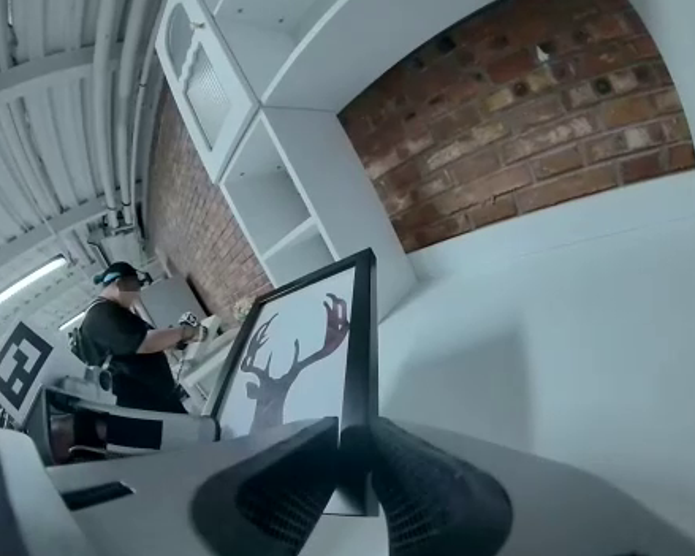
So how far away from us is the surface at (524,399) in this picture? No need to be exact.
about 155 mm
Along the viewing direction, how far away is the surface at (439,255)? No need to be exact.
about 575 mm
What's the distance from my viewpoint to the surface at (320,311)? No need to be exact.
about 171 mm
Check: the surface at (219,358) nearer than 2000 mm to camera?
yes
